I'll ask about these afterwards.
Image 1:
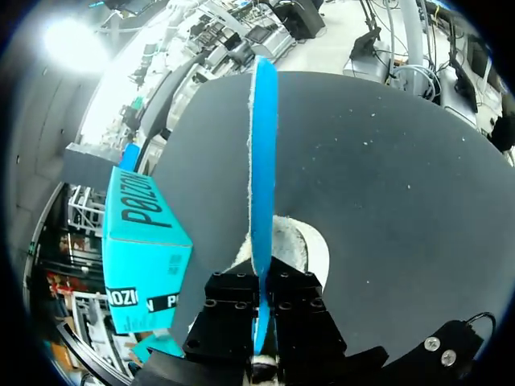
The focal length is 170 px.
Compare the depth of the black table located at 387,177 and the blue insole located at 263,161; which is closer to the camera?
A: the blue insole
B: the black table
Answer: A
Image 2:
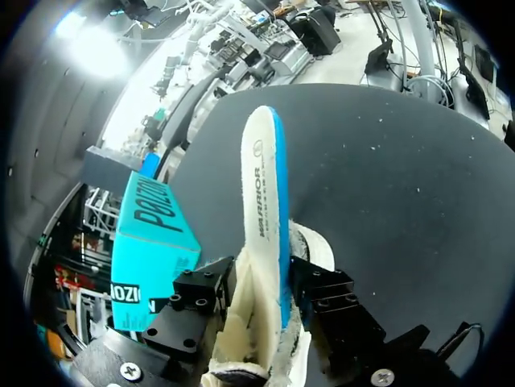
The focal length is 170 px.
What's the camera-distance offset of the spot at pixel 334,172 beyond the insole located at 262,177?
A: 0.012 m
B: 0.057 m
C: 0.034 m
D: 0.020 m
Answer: B
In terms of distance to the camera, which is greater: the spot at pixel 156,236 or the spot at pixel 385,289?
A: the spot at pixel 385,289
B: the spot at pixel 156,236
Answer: B
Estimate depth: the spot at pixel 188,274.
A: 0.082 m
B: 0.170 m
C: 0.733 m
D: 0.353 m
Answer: A
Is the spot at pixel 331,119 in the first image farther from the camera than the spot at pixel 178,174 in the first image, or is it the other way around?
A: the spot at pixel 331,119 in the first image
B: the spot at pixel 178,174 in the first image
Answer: B
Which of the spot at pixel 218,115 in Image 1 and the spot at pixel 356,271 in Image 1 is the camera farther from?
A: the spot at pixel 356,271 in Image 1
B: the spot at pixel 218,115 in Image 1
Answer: B
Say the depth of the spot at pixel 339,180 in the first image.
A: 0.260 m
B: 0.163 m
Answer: B
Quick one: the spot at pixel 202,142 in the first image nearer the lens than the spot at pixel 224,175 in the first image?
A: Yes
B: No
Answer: B
